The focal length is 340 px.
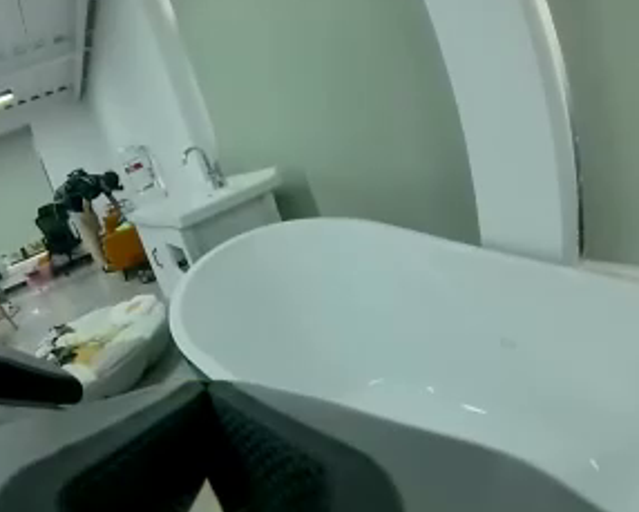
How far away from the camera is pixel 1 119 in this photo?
2.87 meters

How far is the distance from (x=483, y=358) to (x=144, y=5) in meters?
2.32

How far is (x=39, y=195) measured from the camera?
346.9 cm

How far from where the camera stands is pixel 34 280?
3.66 metres

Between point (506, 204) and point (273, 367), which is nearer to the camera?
point (506, 204)

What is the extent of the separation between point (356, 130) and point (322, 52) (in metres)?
0.30

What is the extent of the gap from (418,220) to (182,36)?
1687 mm

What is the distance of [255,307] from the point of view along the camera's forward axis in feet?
3.24

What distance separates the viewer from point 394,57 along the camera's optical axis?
92.3cm

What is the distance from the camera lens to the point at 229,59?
1.45 meters

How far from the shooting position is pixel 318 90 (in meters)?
1.19

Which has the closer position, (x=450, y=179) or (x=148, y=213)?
(x=450, y=179)

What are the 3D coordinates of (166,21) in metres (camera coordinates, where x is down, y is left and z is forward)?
(-1.418, 0.849, 1.587)

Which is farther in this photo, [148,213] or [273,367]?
[148,213]

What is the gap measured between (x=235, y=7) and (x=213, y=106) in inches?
24.84

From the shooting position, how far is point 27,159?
3253 millimetres

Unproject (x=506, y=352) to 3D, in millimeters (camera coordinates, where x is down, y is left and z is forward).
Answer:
(236, -460, 828)

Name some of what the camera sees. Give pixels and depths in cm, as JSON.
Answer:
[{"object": "tub", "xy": [483, 378], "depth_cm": 88.0}]
